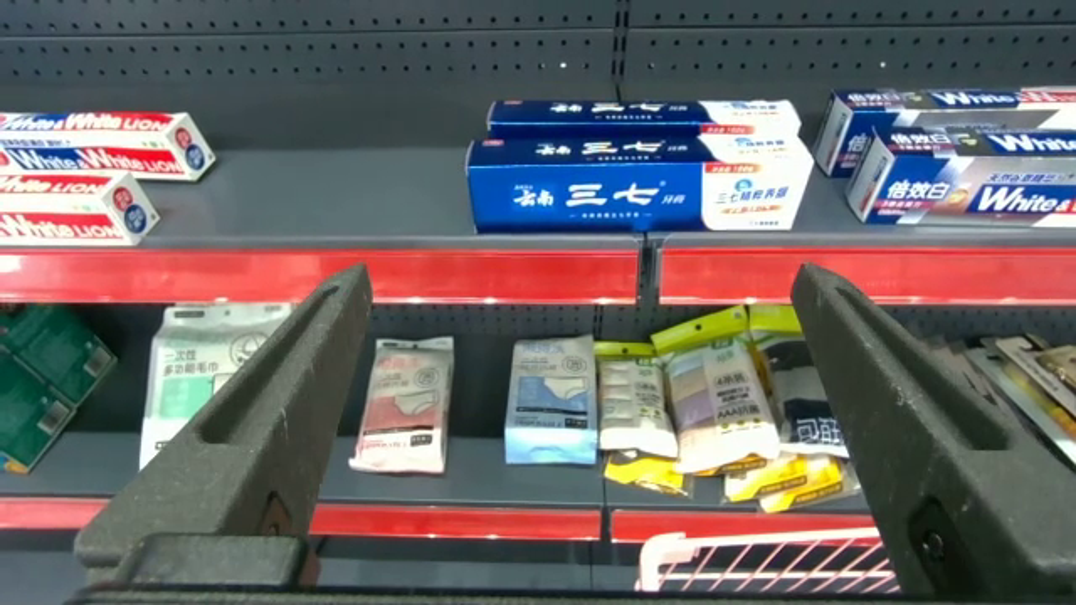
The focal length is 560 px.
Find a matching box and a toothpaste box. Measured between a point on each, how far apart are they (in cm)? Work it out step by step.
Matching box: pixel (938, 175), depth ≈ 37.5 cm
Toothpaste box: pixel (152, 145), depth ≈ 44.2 cm
Gap across the image ≈ 58.1 cm
Depth gap = 44.2 − 37.5 = 6.7 cm
Straight-line distance = √(gap across the image² + depth gap²) = √(58.1² + 6.7²) = 58.5 cm
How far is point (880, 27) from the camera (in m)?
0.563
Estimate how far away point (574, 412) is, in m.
0.745
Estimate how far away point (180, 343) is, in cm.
75.2
